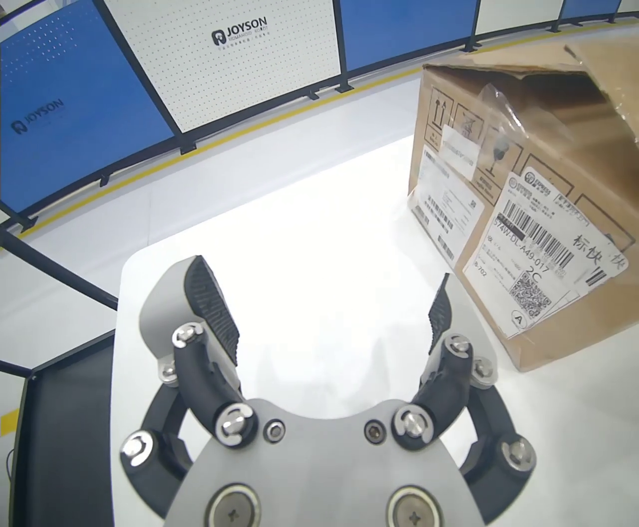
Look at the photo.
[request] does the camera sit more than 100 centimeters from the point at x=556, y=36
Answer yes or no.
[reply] Yes.
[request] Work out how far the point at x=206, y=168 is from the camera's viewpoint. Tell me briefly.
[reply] That's 177 centimeters.
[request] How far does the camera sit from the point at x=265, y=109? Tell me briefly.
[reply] The camera is 204 centimeters from the point at x=265, y=109.
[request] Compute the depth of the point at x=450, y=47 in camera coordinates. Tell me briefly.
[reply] Looks like 224 centimeters.
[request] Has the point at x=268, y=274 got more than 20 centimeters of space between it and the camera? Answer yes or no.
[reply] Yes.
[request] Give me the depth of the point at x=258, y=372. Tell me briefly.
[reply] That's 24 centimeters.
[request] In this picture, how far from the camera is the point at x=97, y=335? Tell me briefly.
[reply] I'd say 107 centimeters.
